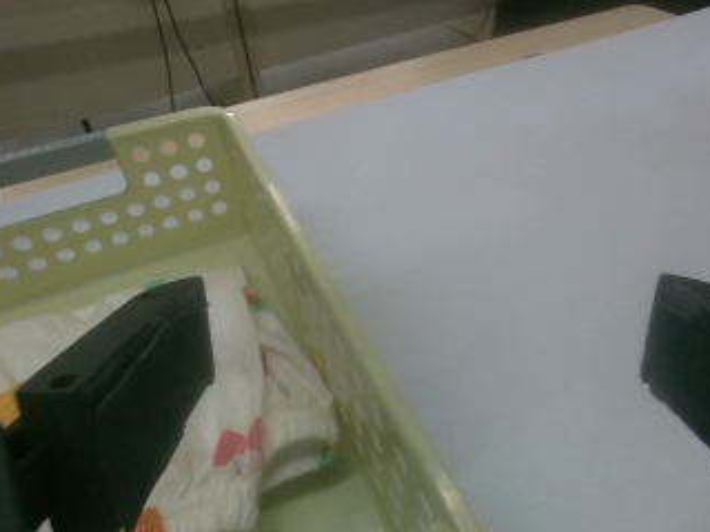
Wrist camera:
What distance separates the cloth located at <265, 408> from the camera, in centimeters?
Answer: Maybe 20.3 cm.
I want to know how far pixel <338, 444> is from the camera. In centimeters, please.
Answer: 20.0 cm or so.
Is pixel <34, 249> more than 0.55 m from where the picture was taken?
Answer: no
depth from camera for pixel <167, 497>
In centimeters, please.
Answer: Pixel <167, 497> sits about 17.9 cm away.
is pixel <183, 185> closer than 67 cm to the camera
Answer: yes
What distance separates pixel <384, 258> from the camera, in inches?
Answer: I'd say 11.8 in.
